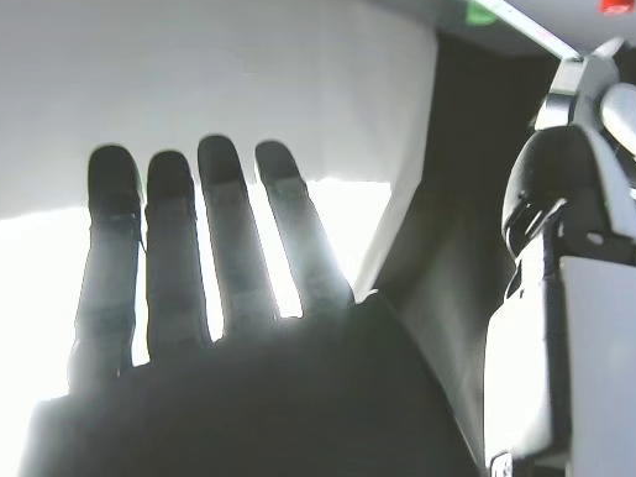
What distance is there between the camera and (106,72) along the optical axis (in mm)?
303

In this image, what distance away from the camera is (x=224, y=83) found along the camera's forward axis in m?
0.36

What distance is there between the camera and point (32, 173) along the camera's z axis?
0.934 ft

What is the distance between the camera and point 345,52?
435 mm

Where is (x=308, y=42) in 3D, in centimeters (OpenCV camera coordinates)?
(-0.9, -19.4, 40.5)

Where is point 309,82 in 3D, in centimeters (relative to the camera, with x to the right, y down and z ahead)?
(-0.8, -15.9, 41.5)

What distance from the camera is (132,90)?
31.7 cm

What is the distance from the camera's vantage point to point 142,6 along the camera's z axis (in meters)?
0.31

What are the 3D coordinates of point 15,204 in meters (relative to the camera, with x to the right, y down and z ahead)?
(-0.213, -0.024, 0.281)

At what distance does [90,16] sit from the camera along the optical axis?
0.29 m

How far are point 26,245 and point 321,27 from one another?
33.1 cm

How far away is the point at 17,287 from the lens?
0.29 m

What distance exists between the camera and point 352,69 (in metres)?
0.45

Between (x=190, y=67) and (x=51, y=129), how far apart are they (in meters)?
0.12

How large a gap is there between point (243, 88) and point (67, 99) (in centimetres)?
14.4
